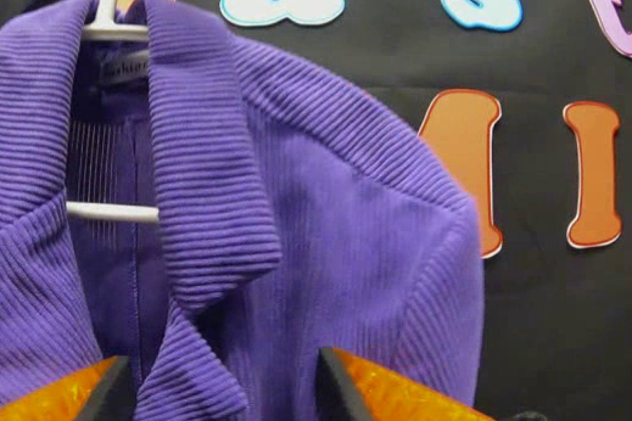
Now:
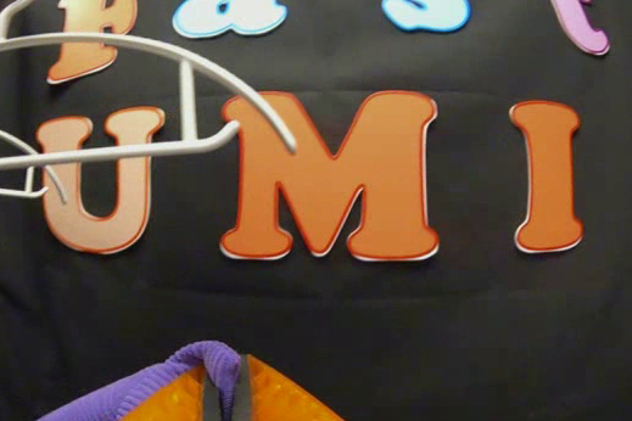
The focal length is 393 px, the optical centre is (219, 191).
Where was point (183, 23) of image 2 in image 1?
[232, 10]
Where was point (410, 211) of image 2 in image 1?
[479, 209]
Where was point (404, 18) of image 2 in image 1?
[464, 15]
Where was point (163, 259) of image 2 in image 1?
hidden
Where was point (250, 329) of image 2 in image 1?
hidden
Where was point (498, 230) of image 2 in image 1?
[552, 227]
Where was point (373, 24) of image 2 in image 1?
[433, 20]
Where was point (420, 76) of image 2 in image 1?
[481, 74]
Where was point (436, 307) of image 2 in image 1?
[498, 303]
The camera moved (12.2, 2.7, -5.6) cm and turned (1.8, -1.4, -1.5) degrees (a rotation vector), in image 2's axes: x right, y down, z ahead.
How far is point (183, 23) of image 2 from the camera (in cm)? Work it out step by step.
In image 1: (232, 10)
Lens distortion: too large to triangulate
Depth by eye ≈ 71.5 cm
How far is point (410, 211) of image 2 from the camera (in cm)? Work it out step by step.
In image 1: (479, 209)
Lens distortion: too large to triangulate
Depth by eye ≈ 58.3 cm
